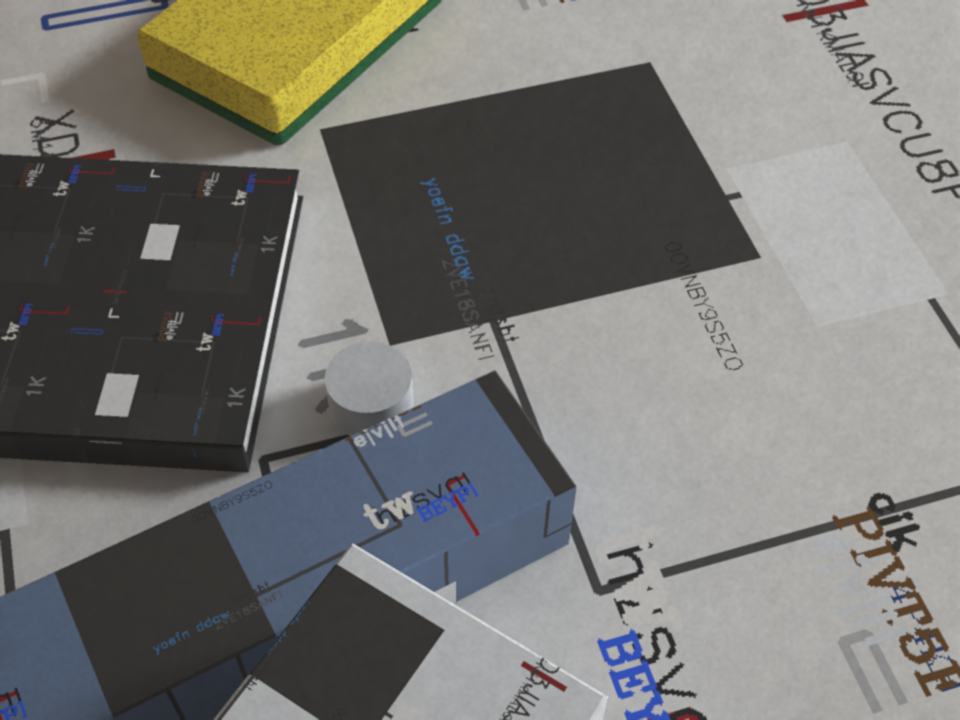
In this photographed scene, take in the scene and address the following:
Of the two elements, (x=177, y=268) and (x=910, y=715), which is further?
(x=177, y=268)

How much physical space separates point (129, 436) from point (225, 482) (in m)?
0.033

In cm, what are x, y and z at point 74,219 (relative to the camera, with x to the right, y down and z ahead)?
(-14.5, -5.0, 44.8)

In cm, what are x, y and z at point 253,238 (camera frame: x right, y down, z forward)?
(-8.0, -4.3, 44.3)

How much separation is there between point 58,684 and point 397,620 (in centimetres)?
9.7

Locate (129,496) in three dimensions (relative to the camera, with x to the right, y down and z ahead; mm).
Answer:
(-111, 43, 399)

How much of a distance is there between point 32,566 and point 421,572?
0.126 meters

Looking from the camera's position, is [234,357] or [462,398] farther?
[234,357]

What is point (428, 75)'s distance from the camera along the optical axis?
1.690ft

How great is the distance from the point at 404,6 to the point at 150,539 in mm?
265

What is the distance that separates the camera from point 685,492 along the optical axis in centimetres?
40.1

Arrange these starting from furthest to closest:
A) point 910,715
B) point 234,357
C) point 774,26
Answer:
point 774,26
point 234,357
point 910,715

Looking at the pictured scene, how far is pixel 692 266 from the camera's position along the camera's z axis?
0.456 metres

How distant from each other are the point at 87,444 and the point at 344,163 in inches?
6.05

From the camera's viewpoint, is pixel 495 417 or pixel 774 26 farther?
pixel 774 26

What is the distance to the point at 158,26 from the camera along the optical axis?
1.624ft

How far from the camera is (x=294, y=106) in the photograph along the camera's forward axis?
48.4cm

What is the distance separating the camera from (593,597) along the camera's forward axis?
380 millimetres

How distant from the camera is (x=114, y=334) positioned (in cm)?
41.8

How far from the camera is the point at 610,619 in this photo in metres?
0.376

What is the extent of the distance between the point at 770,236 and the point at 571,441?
0.389 ft

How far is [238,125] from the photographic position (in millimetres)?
495

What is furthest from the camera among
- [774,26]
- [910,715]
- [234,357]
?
[774,26]
